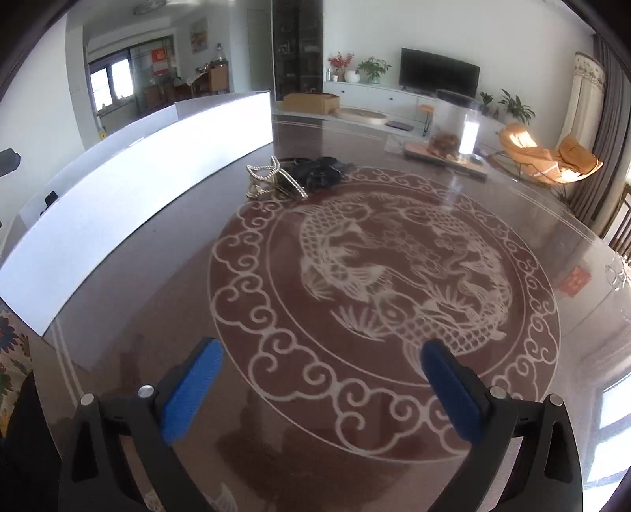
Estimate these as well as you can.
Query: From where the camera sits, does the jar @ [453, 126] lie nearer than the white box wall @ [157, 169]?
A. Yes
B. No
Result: B. No
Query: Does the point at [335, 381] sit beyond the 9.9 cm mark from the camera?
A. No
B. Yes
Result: B. Yes
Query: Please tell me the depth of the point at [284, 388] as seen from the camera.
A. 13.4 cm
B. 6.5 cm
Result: A. 13.4 cm
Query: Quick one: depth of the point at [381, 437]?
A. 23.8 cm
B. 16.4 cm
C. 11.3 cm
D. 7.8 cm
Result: C. 11.3 cm
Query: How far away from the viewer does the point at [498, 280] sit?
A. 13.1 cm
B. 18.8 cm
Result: B. 18.8 cm
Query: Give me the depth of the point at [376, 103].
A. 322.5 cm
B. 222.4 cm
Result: B. 222.4 cm
